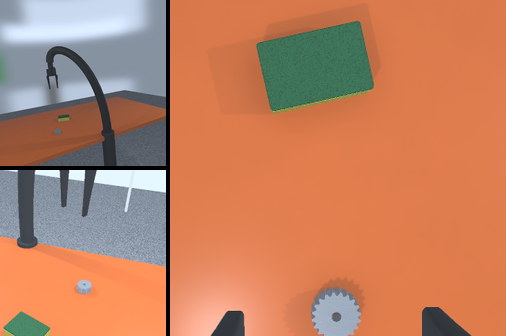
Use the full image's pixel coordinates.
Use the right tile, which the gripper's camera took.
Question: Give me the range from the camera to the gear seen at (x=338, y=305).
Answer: Roughly 18.5 inches.

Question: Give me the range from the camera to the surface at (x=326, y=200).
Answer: Roughly 19.2 inches.

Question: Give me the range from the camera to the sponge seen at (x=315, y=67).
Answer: Roughly 17.5 inches.

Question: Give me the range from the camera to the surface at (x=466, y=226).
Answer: Roughly 19.8 inches.

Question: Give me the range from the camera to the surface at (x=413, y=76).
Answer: Roughly 19.4 inches.

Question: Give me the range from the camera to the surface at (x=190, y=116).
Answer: Roughly 18.5 inches.

